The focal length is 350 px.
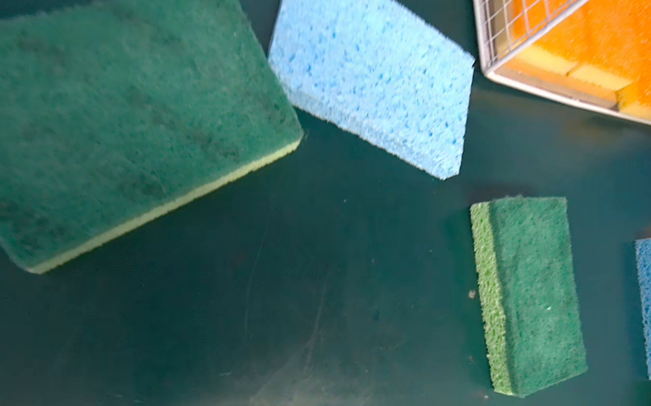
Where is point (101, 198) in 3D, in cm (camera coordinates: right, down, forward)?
(-7.8, 0.0, 13.4)

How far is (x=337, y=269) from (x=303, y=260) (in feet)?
0.060

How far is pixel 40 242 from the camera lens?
12.4 cm

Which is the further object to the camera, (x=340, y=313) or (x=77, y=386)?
(x=340, y=313)

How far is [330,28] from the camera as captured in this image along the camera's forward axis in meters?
0.189

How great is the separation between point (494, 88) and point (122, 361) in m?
0.263

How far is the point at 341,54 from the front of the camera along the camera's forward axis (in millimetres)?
189

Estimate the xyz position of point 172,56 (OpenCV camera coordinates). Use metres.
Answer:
(-0.058, -0.051, 0.152)

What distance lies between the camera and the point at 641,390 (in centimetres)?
25.5

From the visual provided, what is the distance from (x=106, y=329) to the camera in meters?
0.140

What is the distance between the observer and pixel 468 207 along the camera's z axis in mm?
220

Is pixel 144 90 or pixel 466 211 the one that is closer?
pixel 144 90

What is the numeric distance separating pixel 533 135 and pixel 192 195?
0.780 feet

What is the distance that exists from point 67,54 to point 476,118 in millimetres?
213

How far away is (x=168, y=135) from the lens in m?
0.146

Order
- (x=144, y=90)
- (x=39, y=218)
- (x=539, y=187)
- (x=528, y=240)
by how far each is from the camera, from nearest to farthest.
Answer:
(x=39, y=218) < (x=144, y=90) < (x=528, y=240) < (x=539, y=187)

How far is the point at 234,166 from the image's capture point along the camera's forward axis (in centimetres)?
15.2

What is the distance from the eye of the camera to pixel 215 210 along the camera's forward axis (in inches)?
6.46

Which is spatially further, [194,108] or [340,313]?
[340,313]

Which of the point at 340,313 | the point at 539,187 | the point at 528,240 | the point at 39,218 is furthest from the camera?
the point at 539,187

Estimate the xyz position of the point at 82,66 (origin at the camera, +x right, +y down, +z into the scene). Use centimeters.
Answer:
(-8.4, -4.3, 14.1)

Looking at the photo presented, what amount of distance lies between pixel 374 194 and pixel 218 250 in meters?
0.086

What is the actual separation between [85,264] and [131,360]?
0.129ft
